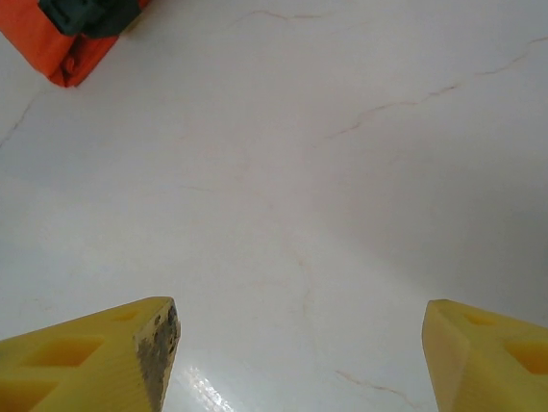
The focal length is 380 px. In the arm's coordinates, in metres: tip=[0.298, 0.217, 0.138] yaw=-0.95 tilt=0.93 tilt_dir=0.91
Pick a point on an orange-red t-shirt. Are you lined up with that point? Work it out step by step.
Orange-red t-shirt: pixel (65, 46)
Going straight down, the gripper lands at: (381, 333)
Gap right in the picture ≈ -0.267 m
Gap up in the picture ≈ 0.249 m
Picture right, in the arm's axes = (cos(yaw), sin(yaw)) = (cos(-0.95), sin(-0.95)) = (0.582, -0.813)
Picture up, in the arm's axes = (-sin(yaw), cos(yaw)) = (0.813, 0.582)
Move = gap right * picture right + gap up * picture up = -0.267 * (0.582, -0.813) + 0.249 * (0.813, 0.582) = (0.047, 0.362) m
Goal = tip + move = (0.298, 0.217) + (0.047, 0.362) = (0.345, 0.579) m
Distance to move = sqrt(0.047^2 + 0.362^2) = 0.365 m
Lined up (within 0.02 m)? 0.365 >= 0.02, so no
